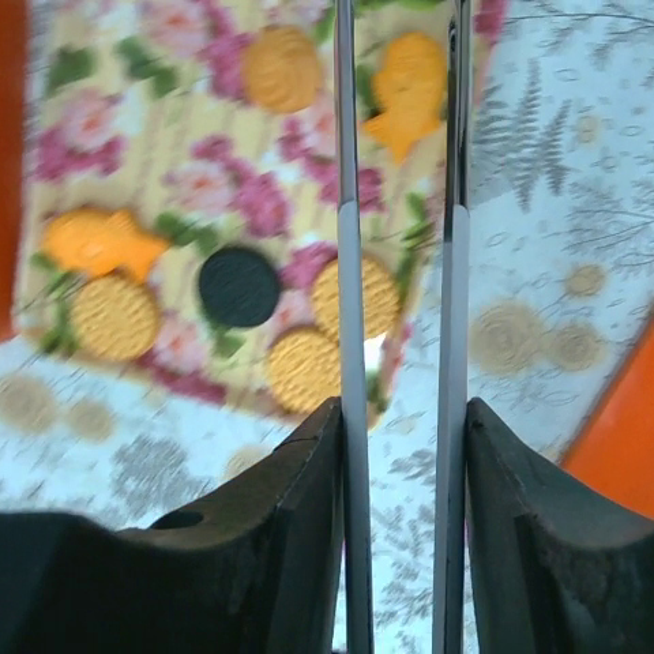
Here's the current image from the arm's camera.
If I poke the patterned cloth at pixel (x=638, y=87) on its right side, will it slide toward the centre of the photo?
yes

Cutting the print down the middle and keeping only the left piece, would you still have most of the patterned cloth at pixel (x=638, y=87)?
no

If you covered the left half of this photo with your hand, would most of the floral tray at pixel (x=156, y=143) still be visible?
no

